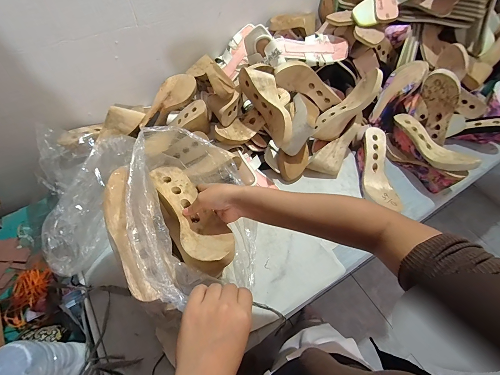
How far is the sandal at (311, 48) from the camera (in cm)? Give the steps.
Edges: (277, 48), (348, 44)
Actual size ≈ 21.2 cm
Size in the image = √((348 − 277)² + (48 − 44)²) = 71 px
Focal length ≈ 260 px
Depth = focal length × actual size / size in the image = 260 × 21.2 / 71 = 77.6 cm
